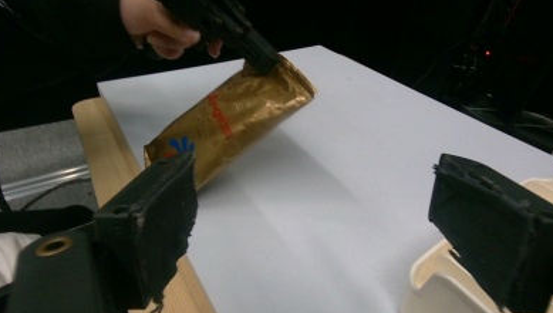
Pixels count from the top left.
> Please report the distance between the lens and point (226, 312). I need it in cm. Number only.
24.1
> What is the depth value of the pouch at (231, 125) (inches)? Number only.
12.1
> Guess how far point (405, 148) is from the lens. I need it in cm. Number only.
43.0
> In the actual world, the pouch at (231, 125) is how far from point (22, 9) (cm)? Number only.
21.5
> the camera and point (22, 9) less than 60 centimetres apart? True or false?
True
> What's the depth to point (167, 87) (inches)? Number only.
21.2
